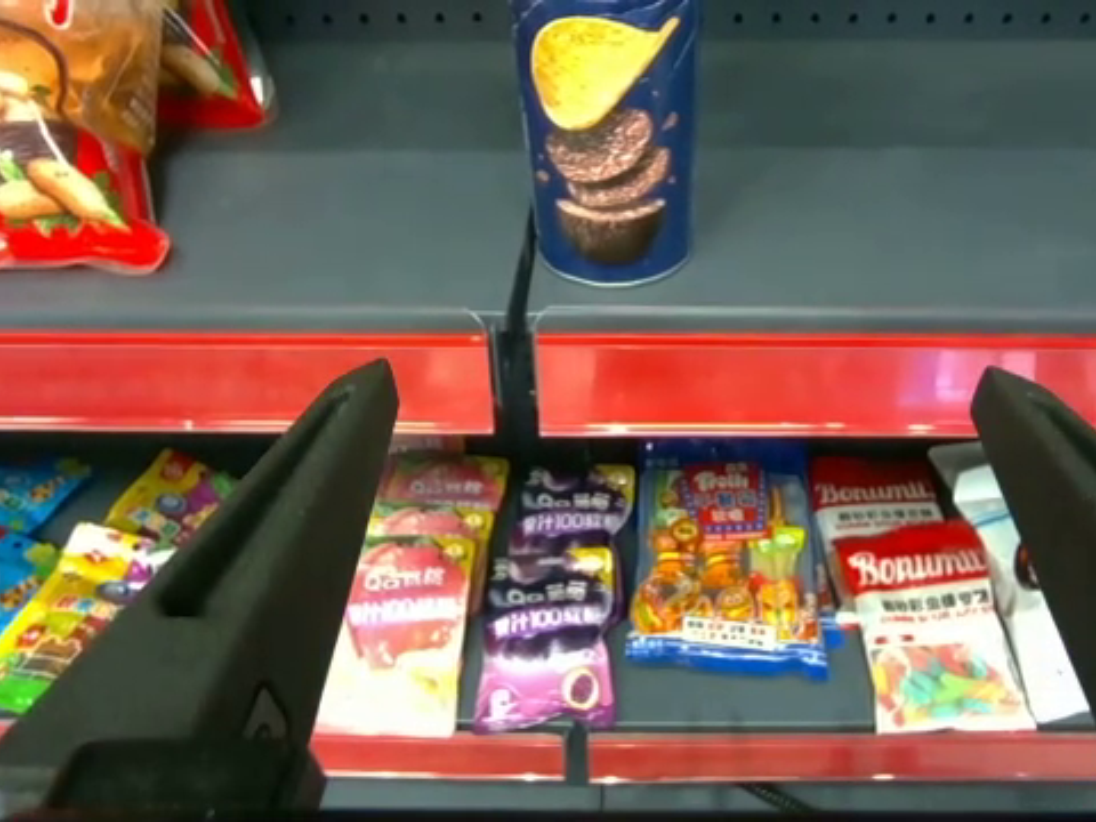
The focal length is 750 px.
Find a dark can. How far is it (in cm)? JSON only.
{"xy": [606, 49], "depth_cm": 23.3}
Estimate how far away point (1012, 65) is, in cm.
45.3
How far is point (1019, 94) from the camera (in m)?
0.426
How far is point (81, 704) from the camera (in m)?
0.068
